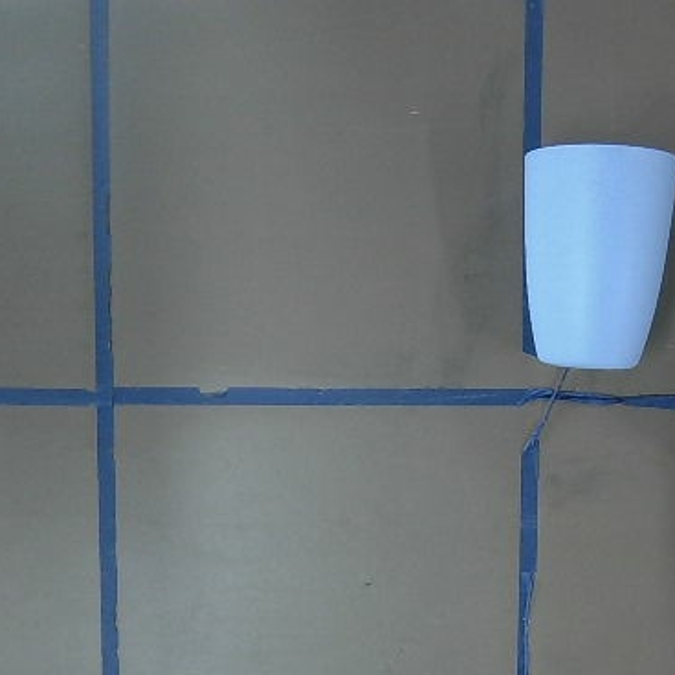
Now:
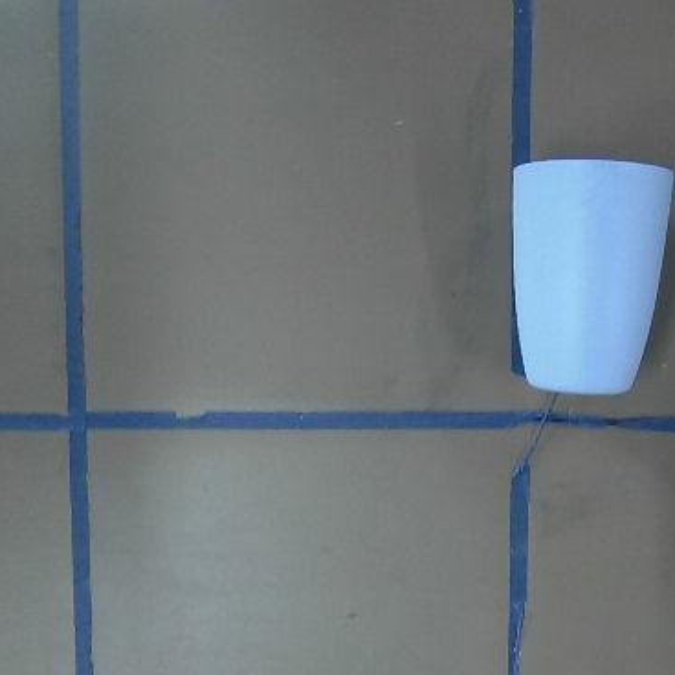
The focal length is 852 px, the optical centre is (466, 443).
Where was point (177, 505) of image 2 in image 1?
[200, 477]
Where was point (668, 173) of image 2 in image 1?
[673, 158]
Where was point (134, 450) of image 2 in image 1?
[160, 424]
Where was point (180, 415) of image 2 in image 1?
[203, 391]
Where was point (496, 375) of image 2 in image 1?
[508, 353]
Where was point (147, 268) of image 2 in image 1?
[173, 250]
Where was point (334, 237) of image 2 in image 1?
[353, 220]
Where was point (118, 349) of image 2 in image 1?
[145, 327]
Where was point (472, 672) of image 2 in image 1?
[483, 640]
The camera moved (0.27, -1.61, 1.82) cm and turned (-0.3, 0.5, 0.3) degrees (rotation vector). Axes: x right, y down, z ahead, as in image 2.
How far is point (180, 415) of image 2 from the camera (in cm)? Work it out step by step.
Same point in image 1: (203, 391)
Lens distortion: small
Without the rotation = (203, 391) rotated by (0.3, -0.5, -0.3) degrees = (194, 388)
Parallax in y = 388 - 415 = -27 px
Pixels from centre = 388 - 443 = -55 px
Depth = (focal length * move down - pixels from centre * move ahead) / parallax = (852 * (-1.61) - (-55) * 1.82) / (-27) = (-1371.72 - (-100.1)) / (-27) = -1271.62 / (-27) = 47.1 cm
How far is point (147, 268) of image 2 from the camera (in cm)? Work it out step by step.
Same point in image 1: (173, 250)
Lens distortion: small
Without the rotation = (173, 250) rotated by (0.3, -0.5, -0.3) degrees = (163, 246)
Parallax in y = 246 - 268 = -22 px
Pixels from centre = 246 - 443 = -197 px
Depth = (focal length * move down - pixels from centre * move ahead) / parallax = (852 * (-1.61) - (-197) * 1.82) / (-22) = (-1371.72 - (-358.54)) / (-22) = -1013.18 / (-22) = 46.1 cm
